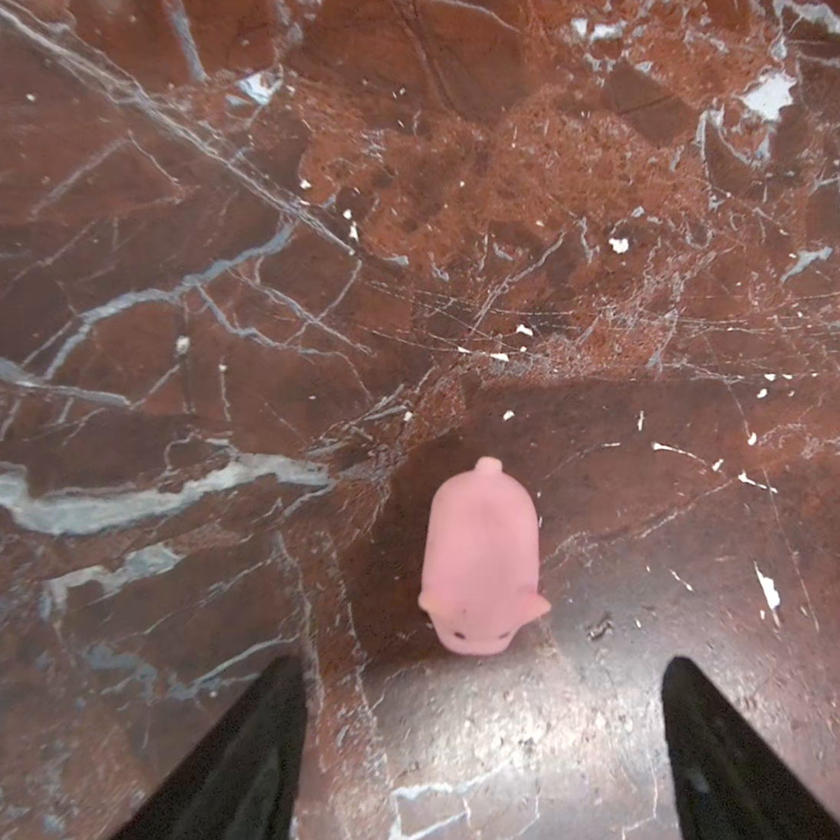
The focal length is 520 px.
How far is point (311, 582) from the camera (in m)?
0.149
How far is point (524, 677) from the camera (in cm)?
15.3
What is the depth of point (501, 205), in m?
0.169
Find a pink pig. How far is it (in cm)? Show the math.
Position in the image: (479, 578)
Edge pixels: (424, 565), (537, 548)
Size in pixels = sqrt((537 - 424)^2 + (565 - 548)^2) = 114 px
True size ≈ 3.0 cm
Depth = focal length * true size / size in pixels = 520 * 3.0 / 114 = 13.7 cm
